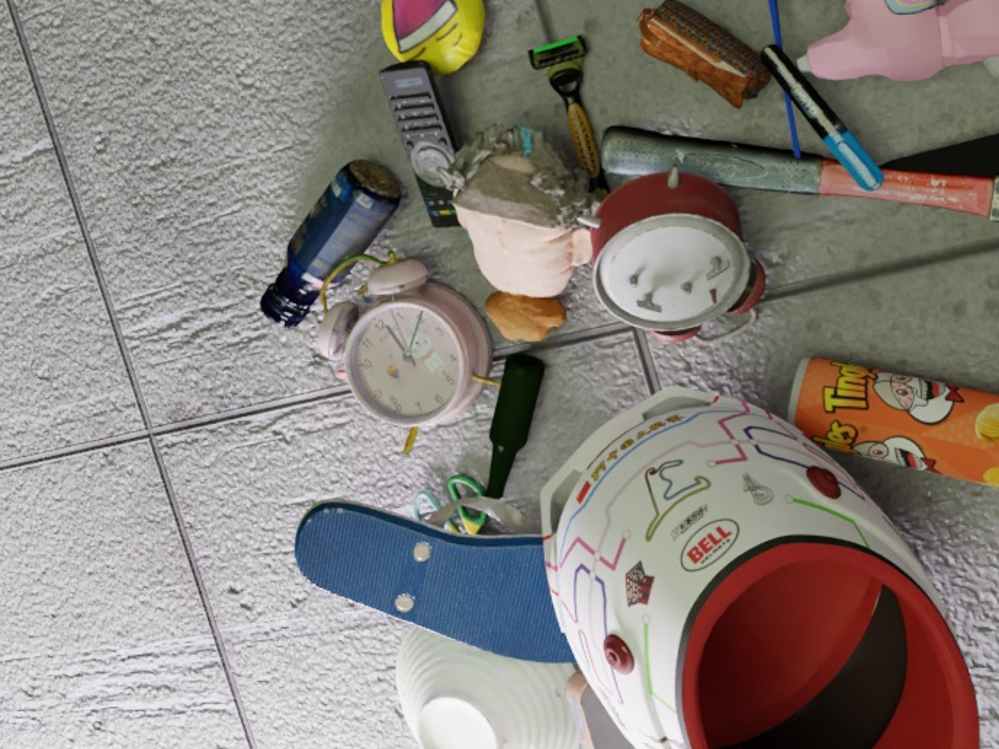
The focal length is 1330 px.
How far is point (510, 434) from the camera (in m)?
1.06
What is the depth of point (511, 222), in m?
0.97
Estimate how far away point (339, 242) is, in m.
1.07
